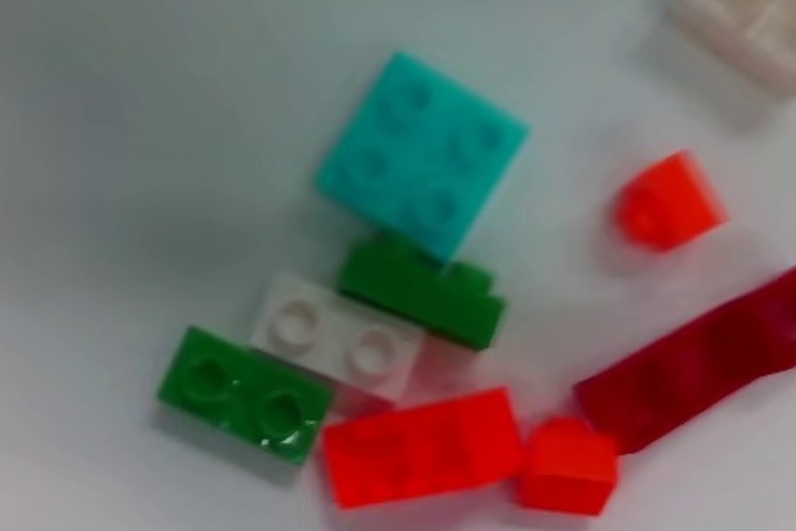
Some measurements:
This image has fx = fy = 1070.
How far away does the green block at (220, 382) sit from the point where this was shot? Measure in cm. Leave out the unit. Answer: 19.8
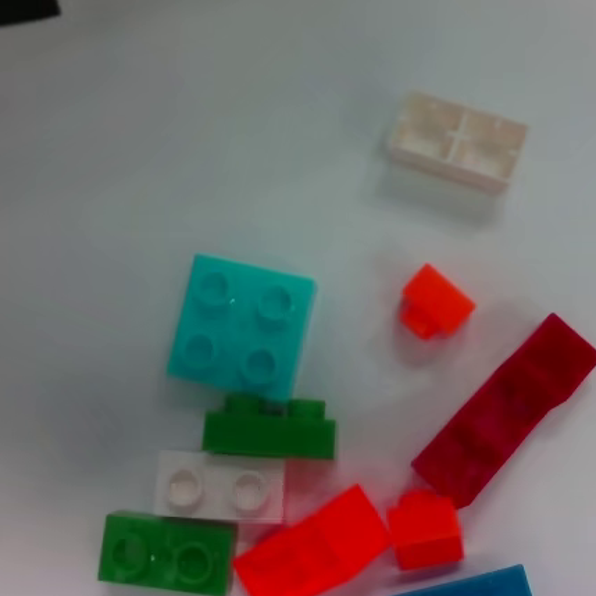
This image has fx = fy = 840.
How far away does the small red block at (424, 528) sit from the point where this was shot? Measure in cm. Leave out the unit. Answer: 19.0
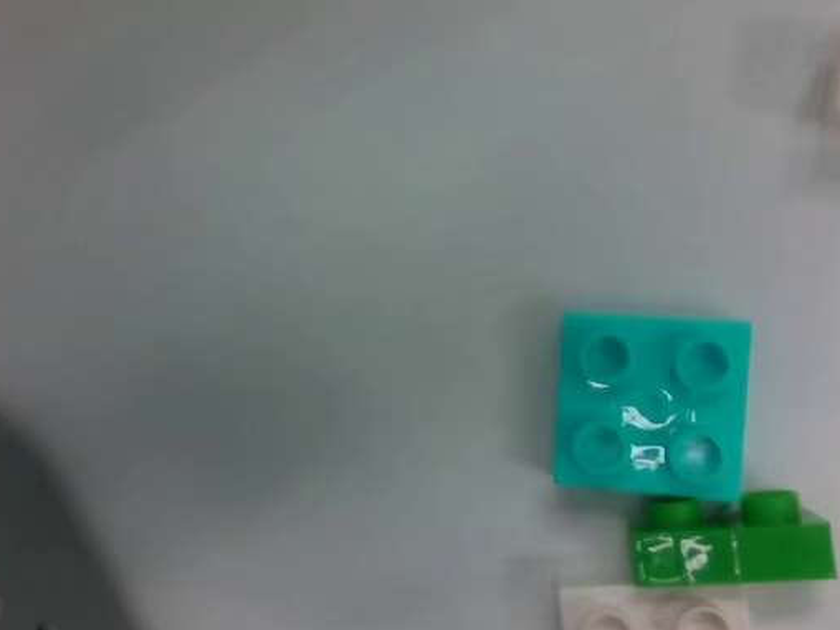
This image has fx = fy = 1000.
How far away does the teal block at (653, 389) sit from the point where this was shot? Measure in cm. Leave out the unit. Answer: 17.3
